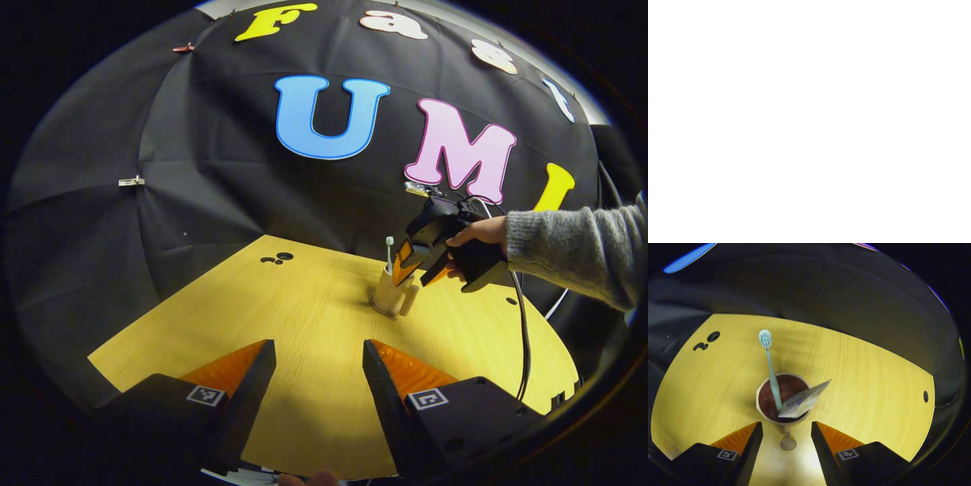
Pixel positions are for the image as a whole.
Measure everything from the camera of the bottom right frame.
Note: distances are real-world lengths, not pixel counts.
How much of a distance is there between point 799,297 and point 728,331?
0.269 m

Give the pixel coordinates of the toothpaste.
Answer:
(804,401)

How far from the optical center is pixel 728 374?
259 mm

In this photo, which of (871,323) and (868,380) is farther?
(868,380)

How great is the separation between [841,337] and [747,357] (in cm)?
29.4

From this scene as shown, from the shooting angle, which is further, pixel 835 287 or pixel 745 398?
pixel 745 398

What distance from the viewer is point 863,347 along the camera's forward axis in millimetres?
363

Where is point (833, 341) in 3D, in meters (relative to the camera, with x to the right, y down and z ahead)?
(0.075, -0.078, 0.359)

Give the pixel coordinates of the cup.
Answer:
(782, 397)

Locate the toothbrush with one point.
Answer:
[770,367]

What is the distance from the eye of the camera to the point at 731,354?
289 mm

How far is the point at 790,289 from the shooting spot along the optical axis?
223mm

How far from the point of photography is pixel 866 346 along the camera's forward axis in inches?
14.48

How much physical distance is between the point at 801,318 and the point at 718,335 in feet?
0.952

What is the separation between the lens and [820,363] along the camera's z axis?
1.026ft

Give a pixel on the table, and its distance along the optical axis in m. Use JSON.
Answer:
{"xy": [703, 397], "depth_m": 0.210}

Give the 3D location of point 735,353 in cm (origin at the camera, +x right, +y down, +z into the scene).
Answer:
(-20.8, -3.8, 29.3)

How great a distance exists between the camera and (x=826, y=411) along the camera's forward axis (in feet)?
0.827

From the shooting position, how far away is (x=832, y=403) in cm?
26.4

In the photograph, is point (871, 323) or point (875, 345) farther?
point (875, 345)

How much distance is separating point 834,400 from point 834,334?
0.230 meters
